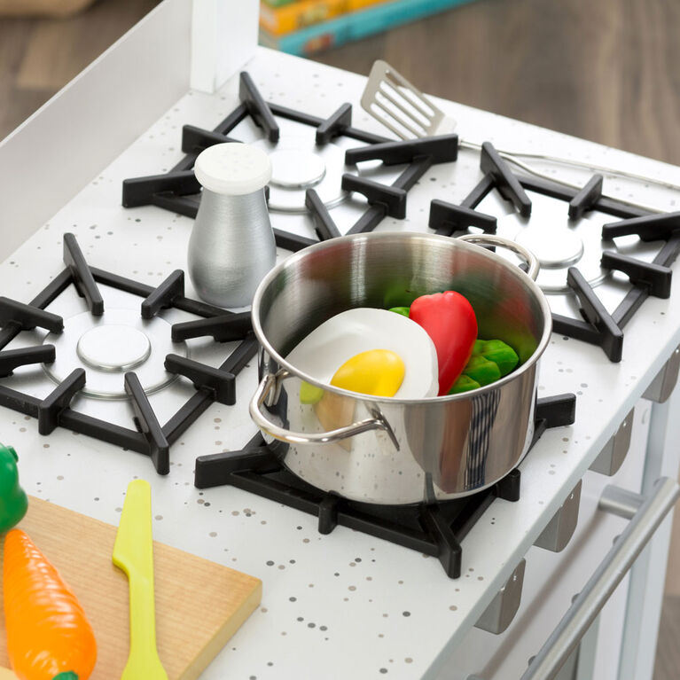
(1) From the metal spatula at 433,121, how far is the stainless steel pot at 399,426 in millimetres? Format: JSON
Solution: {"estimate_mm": 318}
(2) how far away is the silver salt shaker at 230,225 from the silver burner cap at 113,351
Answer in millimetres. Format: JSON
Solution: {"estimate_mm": 77}
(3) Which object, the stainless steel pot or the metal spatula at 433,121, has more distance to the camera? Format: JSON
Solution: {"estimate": "metal spatula"}
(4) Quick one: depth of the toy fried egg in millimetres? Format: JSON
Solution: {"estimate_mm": 784}
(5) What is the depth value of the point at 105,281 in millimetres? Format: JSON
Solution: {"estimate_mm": 913}
